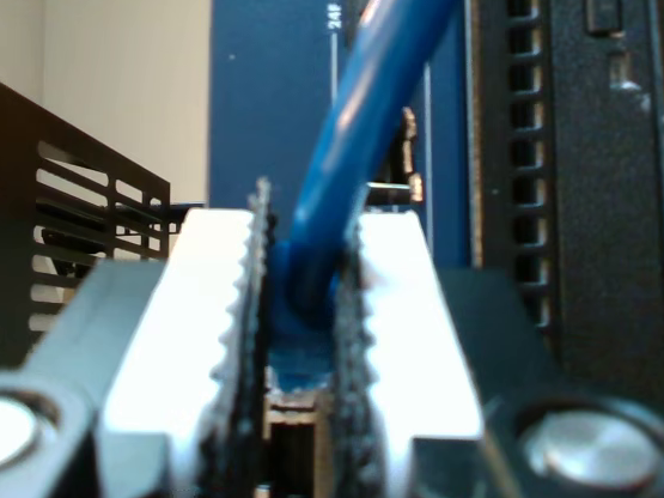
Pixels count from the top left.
what is distance of the point at (573, 220) to the camera around 10.4 centimeters
What's the spatial distance between the point at (573, 220) and the point at (296, 19)? around 6.3 centimeters
Need the farther of the point at (470, 11) and the point at (536, 348) from the camera. the point at (470, 11)
